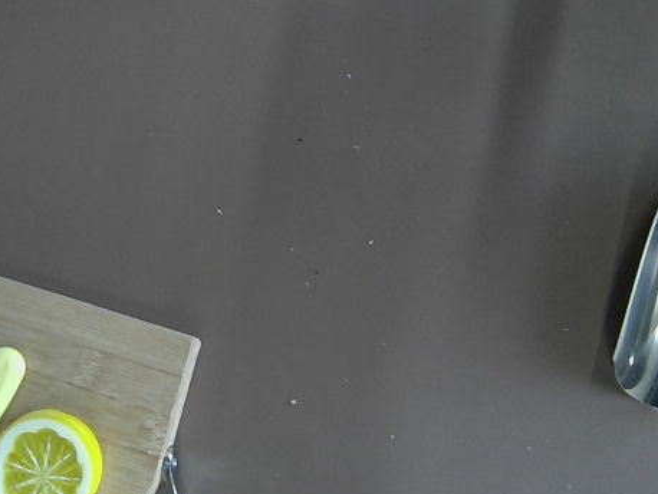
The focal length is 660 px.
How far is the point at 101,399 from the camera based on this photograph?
35.0cm

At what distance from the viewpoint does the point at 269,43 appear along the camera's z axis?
373 millimetres

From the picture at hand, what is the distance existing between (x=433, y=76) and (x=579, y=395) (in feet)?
0.602

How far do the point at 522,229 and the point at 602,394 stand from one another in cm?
9.3

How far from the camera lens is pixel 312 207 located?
0.364m

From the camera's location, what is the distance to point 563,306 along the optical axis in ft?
1.145

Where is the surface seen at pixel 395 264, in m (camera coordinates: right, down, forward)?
(0.036, 0.010, 0.358)

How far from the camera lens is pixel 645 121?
1.152 ft

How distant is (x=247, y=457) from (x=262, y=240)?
11.9cm

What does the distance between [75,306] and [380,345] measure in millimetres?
167

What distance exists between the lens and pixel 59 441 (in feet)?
1.098

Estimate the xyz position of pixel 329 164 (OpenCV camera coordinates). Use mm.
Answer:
(0, -45, 365)

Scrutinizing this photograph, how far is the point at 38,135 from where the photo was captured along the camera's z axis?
0.382 metres

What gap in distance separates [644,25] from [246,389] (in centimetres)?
28.4

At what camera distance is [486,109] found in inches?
14.14

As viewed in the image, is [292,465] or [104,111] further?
[104,111]

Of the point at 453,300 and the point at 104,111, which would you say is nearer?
the point at 453,300

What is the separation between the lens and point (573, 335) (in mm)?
347

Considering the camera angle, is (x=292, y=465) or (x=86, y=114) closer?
(x=292, y=465)

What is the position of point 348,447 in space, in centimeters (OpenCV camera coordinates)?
(1.0, 10.7, 35.4)

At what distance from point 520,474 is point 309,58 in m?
0.249
